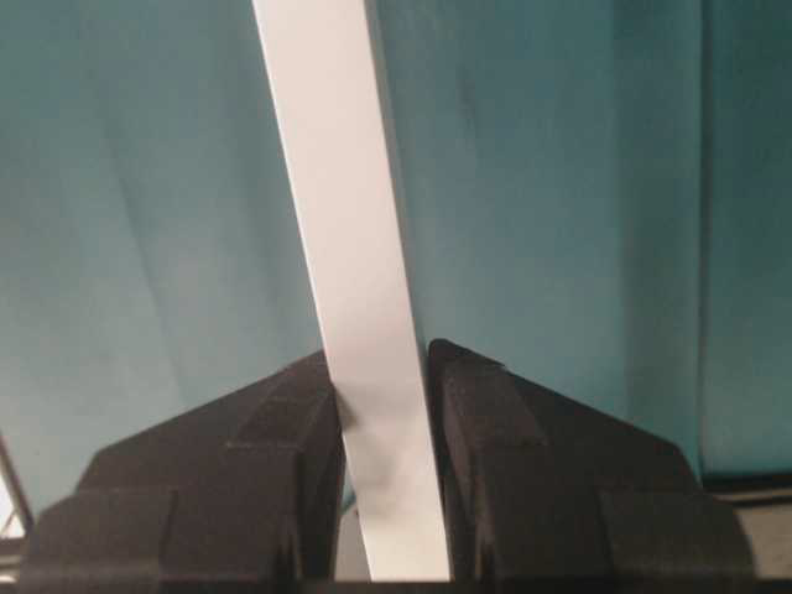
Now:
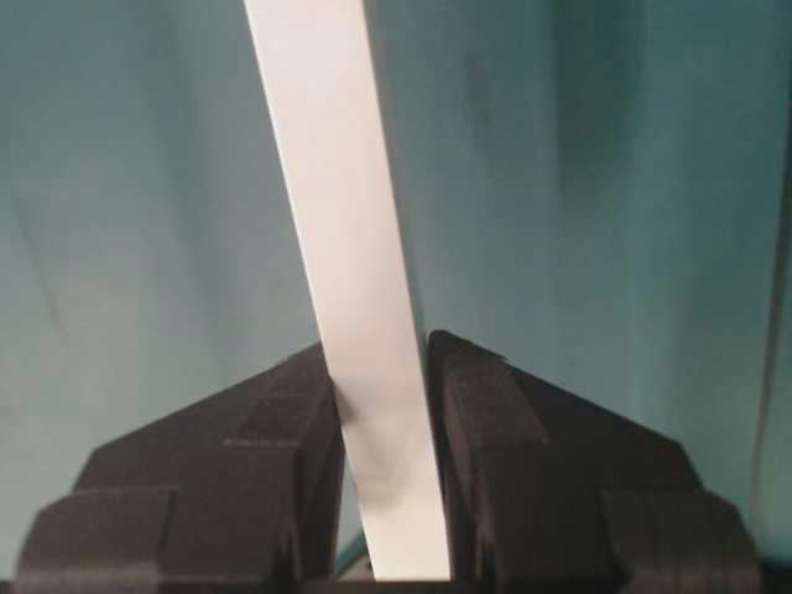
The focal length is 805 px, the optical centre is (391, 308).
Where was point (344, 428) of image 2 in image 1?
moved
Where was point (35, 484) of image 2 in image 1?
[132, 427]
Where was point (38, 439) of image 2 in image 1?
[138, 388]
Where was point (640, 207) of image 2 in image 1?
[594, 191]
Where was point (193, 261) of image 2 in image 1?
[262, 241]
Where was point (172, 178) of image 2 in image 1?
[248, 178]
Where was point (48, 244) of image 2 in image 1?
[154, 230]
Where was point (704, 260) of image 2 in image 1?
[645, 230]
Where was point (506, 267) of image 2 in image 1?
[497, 240]
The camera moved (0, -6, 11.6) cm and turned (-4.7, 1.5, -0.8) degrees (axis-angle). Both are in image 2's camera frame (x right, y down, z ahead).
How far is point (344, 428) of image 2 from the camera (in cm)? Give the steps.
Same point in image 1: it moved, so can't triangulate
Depth by eye ≈ 13.2 cm
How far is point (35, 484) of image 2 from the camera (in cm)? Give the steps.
Same point in image 1: (132, 427)
Lens distortion: small
Corrected for the turn = (132, 427) rotated by (4.7, -1.5, 0.8) degrees = (110, 357)
Disparity in y = 357 - 484 = -127 px
Pixels from centre = 357 - 308 = 49 px
Depth = (focal length × move down - pixels from centre × move ahead) / disparity = (805 × (-6) - 49 × 11.6) / (-127) = (-4830 - 568.4) / (-127) = -5398.4 / (-127) = 42.5 cm
